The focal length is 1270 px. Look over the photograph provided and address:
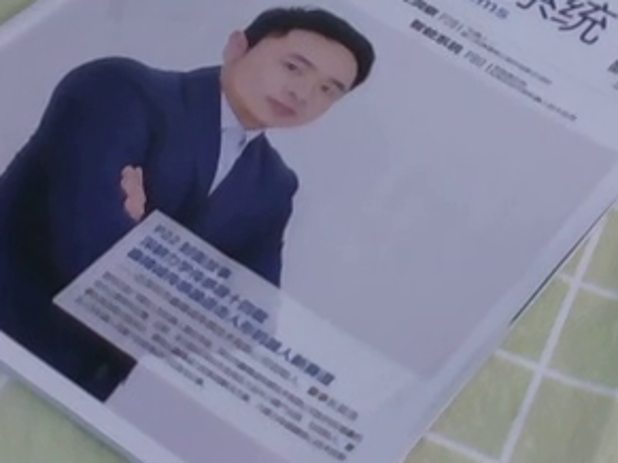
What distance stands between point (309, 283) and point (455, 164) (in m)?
0.079

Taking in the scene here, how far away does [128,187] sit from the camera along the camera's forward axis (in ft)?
1.420

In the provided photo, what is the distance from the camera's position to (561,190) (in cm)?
45.7

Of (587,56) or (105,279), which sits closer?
(105,279)

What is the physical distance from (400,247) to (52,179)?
120 millimetres

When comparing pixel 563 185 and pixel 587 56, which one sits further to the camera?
pixel 587 56

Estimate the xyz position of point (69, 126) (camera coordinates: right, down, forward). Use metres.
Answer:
(-0.083, -0.036, 0.447)

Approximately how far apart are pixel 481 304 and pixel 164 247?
0.106 metres

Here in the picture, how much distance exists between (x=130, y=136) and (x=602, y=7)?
0.665 feet

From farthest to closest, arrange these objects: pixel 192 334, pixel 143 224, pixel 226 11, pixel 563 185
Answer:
pixel 226 11, pixel 563 185, pixel 143 224, pixel 192 334

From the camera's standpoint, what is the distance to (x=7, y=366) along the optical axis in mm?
382

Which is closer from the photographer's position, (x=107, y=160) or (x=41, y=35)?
(x=107, y=160)

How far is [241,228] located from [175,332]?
0.049 meters

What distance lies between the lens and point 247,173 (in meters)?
0.444

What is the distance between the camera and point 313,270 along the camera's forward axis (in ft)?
1.377

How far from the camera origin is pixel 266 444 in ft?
1.230

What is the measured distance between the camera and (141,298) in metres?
0.404

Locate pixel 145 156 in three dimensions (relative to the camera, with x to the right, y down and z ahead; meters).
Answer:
(-0.056, -0.026, 0.443)

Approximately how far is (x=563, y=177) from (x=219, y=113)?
0.409ft

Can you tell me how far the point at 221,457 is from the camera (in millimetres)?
370

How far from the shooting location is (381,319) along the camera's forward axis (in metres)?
0.410

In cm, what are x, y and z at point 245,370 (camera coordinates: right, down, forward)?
(-2.0, 4.3, 39.1)

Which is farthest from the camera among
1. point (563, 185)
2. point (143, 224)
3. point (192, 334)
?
point (563, 185)
